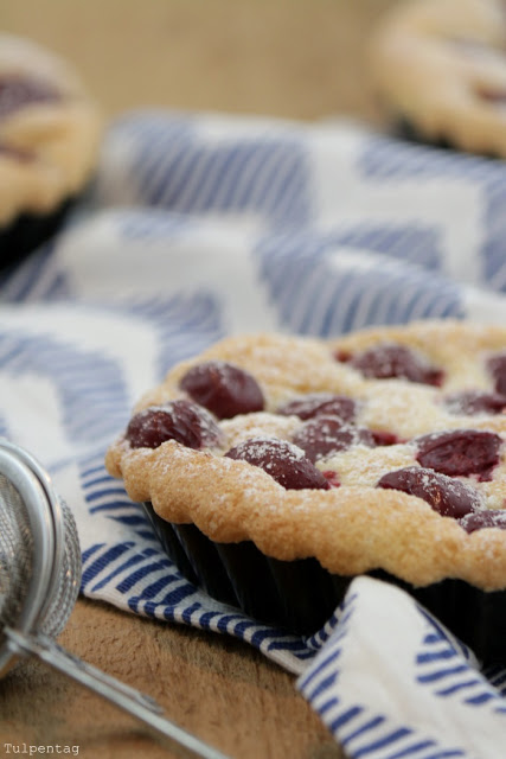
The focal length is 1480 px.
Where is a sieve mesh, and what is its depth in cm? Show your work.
Position in the image: (65, 578)
Endpoints: (55, 636), (65, 503)
Size in pixels = sqrt((65 - 55)**2 + (636 - 503)**2) = 133 px
Real size ~ 2.8 cm
Depth = focal length * real size / size in pixels = 1480 * 2.8 / 133 = 31.2 cm
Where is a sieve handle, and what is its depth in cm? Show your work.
Position in the image: (108, 689)
Endpoints: (4, 627), (226, 758)
Size in pixels = sqrt((226 - 4)**2 + (758 - 627)**2) = 258 px
Real size ~ 5.0 cm
Depth = focal length * real size / size in pixels = 1480 * 5.0 / 258 = 28.7 cm
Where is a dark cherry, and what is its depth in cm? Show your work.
Position in the image: (281, 463)
Endpoints: (238, 445), (330, 485)
Size in pixels = sqrt((330 - 238)**2 + (485 - 445)**2) = 100 px
Real size ~ 2.2 cm
Depth = focal length * real size / size in pixels = 1480 * 2.2 / 100 = 32.6 cm
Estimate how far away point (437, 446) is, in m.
0.33
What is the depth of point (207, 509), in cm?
31.2
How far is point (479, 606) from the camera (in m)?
0.30
